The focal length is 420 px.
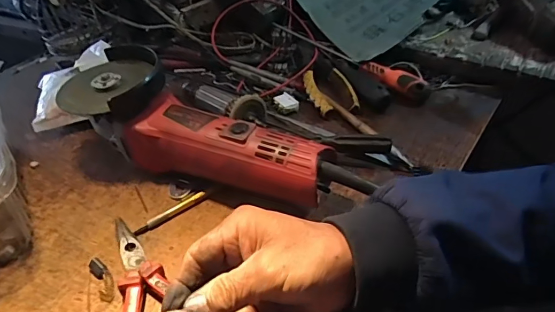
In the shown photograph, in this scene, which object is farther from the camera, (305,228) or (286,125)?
(286,125)

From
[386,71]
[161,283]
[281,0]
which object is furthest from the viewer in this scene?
[281,0]

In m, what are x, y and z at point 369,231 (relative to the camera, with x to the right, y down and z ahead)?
(0.060, 0.050, 0.277)

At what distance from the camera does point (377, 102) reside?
0.50m

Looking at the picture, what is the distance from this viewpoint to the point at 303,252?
0.894 ft

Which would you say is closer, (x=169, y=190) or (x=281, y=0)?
(x=169, y=190)

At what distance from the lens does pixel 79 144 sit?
1.584ft

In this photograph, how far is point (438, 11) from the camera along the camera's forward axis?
62.1cm

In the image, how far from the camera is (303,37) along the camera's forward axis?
1.975ft

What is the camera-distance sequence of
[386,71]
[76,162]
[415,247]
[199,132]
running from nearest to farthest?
[415,247]
[199,132]
[76,162]
[386,71]

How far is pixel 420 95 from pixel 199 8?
359 mm

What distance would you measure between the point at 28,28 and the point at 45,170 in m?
0.58

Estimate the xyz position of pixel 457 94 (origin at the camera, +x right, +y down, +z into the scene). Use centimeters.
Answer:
(22.5, -7.7, 52.9)

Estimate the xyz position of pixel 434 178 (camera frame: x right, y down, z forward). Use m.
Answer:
(0.128, 0.018, 0.343)

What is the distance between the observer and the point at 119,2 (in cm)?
68.5

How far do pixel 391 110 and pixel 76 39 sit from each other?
0.48m

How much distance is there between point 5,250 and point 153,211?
4.90 inches

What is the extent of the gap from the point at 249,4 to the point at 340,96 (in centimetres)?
20.6

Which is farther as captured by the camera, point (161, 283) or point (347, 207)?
point (347, 207)

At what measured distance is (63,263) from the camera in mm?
363

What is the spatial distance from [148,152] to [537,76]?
1.473 ft

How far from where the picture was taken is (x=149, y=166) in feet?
1.39

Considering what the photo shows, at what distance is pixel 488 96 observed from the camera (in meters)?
0.52
